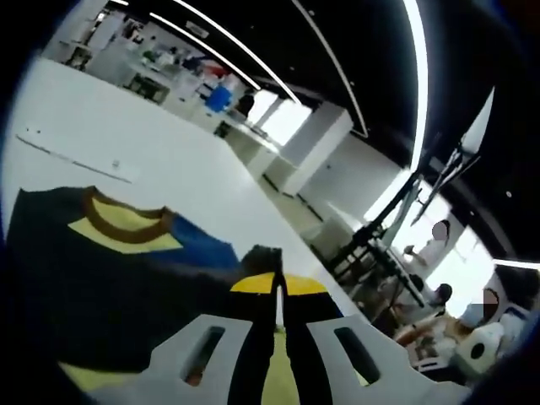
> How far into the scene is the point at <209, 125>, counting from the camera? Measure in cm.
202.6 centimetres
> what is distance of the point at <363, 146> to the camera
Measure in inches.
177.4 inches
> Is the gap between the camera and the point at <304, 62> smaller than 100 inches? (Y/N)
N
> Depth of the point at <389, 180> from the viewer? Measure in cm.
395.7 centimetres
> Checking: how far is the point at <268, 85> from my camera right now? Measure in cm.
601.3 centimetres
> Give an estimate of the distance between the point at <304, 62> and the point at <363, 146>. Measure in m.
2.763 metres
